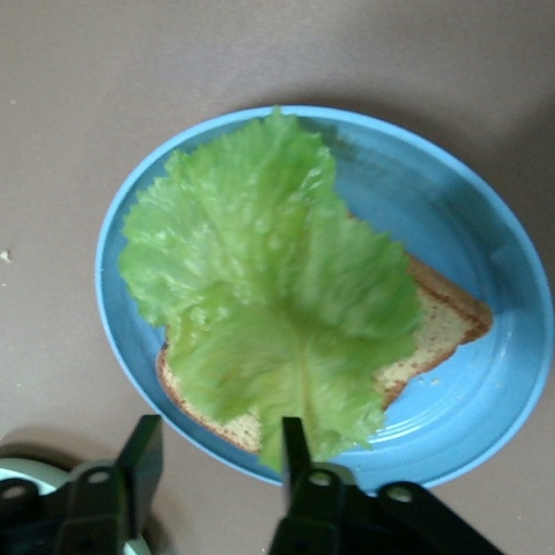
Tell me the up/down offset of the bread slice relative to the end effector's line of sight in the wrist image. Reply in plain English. Aligning the fingers with the bread slice, as seen in the wrist camera, takes a vertical move of 4.3 cm up.
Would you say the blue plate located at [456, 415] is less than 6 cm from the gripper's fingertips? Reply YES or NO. NO
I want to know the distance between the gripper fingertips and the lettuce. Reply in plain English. From the fingertips, the distance to the lettuce comes to 5.7 cm.
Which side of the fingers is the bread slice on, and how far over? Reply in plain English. The left-right offset of the bread slice with respect to the end effector is 9.0 cm right.
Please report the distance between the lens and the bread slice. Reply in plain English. Seen from the camera, the bread slice lies at a depth of 17.3 cm.
